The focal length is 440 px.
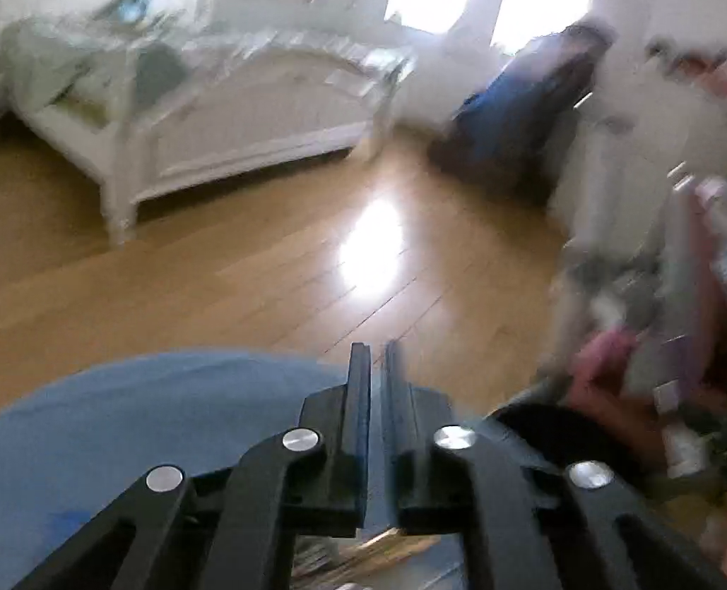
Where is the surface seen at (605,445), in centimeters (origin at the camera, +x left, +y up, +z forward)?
(-36.1, -23.9, 56.0)

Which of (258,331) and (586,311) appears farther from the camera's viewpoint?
(258,331)

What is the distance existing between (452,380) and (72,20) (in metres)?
3.128

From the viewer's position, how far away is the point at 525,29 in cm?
272.3

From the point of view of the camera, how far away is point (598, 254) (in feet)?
2.416

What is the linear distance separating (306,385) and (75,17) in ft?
10.679

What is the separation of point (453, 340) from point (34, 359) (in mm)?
1277

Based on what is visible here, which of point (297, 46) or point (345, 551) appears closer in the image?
point (345, 551)

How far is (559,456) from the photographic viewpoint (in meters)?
0.600

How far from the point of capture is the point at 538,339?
1.523m

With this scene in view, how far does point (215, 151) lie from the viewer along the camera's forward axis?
62.74 inches

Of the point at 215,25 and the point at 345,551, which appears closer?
the point at 345,551

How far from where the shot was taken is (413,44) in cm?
328.1

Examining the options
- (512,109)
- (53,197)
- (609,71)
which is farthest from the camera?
(512,109)

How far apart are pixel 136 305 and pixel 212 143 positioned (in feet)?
2.406

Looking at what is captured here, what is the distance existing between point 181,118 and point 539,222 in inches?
85.12

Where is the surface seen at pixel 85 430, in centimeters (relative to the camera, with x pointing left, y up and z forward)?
(21.2, -11.0, 27.3)

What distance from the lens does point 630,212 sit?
202.7cm

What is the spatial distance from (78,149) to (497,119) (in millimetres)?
2302

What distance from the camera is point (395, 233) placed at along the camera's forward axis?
1.970 meters

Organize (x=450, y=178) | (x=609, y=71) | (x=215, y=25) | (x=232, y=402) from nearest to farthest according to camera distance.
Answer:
(x=232, y=402)
(x=609, y=71)
(x=450, y=178)
(x=215, y=25)

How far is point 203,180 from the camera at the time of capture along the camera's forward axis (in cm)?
163.1

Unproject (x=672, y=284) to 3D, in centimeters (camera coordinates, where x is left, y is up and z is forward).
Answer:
(-50.3, 0.3, 58.2)
